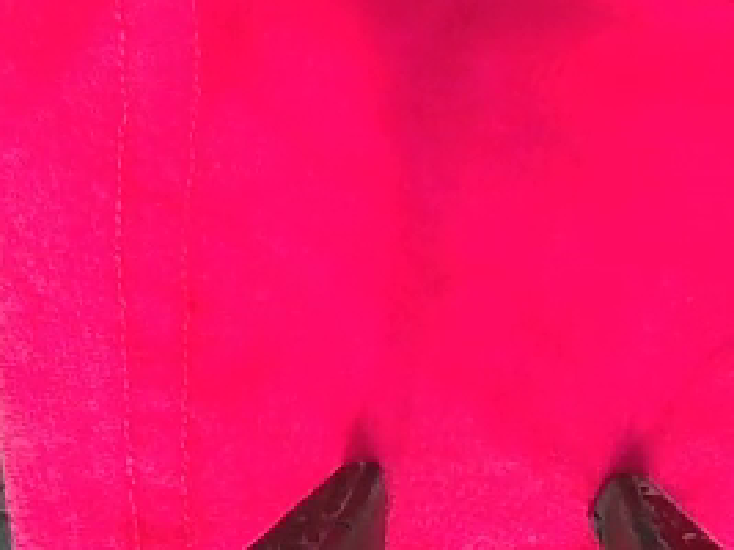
In this photo, of the spot at x=364, y=119 and the spot at x=169, y=543, the one closer to the camera is the spot at x=364, y=119.
In camera coordinates, the spot at x=188, y=515 has a depth of 15.6 centimeters.
The Euclidean distance from the spot at x=1, y=235 to the spot at x=155, y=375 measures 2.6 centimeters.
The camera is separated from the spot at x=1, y=235 by 14.0 centimeters.
From the viewpoint of this photo, the spot at x=237, y=386 is 14.6 centimeters away.
The distance from the camera to the spot at x=317, y=416 comes out to 14.6 centimeters.
Relative to the camera, the spot at x=155, y=375 sits at a depth of 14.6 centimeters.
